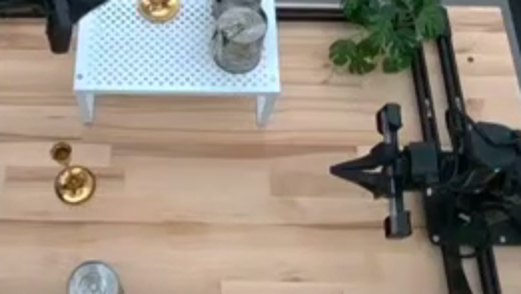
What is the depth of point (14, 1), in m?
0.761
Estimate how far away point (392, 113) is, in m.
0.868
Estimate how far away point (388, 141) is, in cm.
88.4
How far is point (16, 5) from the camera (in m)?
0.768
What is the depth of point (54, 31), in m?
0.736
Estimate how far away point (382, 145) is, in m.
0.859
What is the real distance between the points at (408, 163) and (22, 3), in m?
0.541
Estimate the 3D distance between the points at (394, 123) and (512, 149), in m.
0.145
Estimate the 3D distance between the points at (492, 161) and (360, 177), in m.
0.164
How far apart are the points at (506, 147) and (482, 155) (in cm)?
3.5
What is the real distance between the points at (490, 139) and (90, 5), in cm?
52.2
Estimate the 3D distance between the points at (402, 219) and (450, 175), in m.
0.092
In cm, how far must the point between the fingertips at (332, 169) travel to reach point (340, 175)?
1.4
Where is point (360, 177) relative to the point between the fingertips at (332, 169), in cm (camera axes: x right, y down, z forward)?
3.4, 0.9, -1.5
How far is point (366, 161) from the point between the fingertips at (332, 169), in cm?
4.6
